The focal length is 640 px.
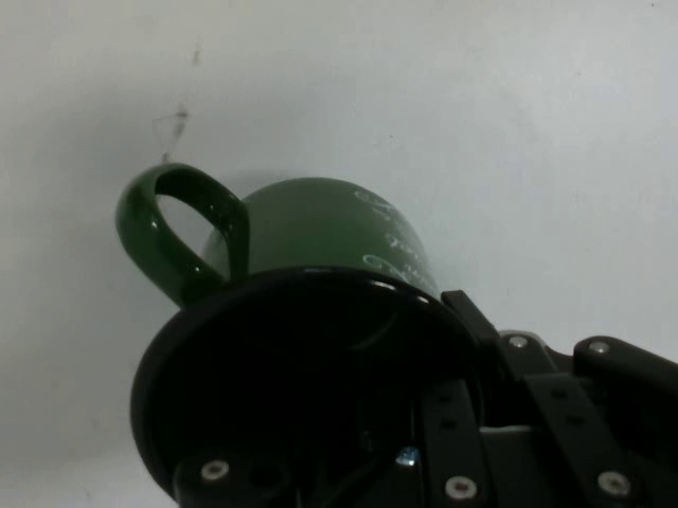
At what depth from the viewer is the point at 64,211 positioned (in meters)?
0.27

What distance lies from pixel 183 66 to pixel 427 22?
9.8 centimetres

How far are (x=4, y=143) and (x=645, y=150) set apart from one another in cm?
26.1

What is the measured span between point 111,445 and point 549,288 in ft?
0.67

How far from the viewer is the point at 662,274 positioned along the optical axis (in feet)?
0.91

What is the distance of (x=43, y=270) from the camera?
27.1 cm

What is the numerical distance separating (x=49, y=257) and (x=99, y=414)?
0.07m

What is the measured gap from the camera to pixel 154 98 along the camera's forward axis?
258 mm

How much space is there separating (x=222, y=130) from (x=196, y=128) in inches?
0.42

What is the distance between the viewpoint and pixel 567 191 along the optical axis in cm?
26.9

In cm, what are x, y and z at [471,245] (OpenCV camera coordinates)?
(5.6, -0.3, 27.3)

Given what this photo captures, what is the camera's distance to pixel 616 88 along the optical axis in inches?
10.31

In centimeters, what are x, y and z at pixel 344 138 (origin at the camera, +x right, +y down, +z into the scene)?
(0.2, -4.7, 26.3)

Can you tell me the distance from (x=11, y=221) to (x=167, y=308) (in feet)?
0.24

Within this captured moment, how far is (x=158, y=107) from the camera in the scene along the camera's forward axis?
0.848ft

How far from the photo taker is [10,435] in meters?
0.29

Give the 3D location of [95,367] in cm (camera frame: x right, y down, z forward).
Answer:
(-10.6, 5.0, 28.0)

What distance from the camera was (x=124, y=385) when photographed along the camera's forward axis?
11.11 inches
